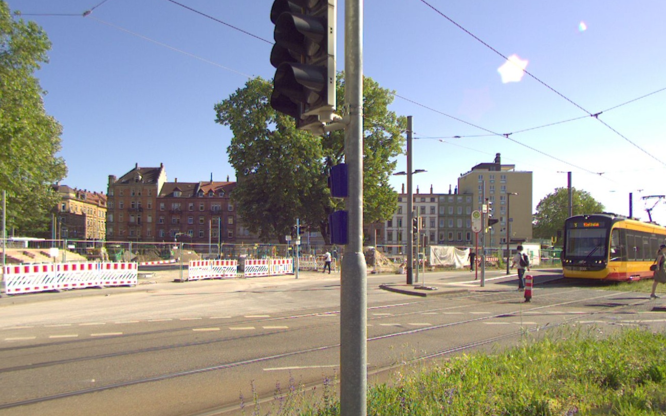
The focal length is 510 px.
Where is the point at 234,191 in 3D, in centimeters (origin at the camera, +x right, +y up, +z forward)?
(-1131, 178, 5710)

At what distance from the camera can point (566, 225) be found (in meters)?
27.3

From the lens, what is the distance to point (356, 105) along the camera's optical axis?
10.0 feet

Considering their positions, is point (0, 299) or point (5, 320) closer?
point (5, 320)

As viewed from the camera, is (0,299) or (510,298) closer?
(0,299)

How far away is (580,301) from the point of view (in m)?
15.5

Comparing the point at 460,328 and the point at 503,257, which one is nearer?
the point at 460,328

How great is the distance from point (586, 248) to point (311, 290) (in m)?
15.5

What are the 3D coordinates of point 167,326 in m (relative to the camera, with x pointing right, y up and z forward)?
(-3.09, -2.12, 9.08)

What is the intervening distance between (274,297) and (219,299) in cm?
168

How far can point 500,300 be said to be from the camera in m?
15.3

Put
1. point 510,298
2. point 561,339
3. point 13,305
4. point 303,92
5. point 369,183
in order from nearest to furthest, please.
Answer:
point 303,92 < point 561,339 < point 13,305 < point 510,298 < point 369,183

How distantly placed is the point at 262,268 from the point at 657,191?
91.9ft

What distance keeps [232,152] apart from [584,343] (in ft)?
166

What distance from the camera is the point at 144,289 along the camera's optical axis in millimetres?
19171

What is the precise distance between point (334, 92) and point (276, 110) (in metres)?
0.62

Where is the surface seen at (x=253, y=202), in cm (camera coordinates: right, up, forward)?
(-815, 60, 5130)

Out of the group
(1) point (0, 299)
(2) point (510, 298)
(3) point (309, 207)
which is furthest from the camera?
(3) point (309, 207)

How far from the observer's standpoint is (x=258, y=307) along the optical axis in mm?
12362

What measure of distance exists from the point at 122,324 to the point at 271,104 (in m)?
7.62

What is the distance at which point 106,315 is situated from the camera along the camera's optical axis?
35.0 ft

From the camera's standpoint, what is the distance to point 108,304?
12.7 meters

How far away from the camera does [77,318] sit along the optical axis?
33.3 ft
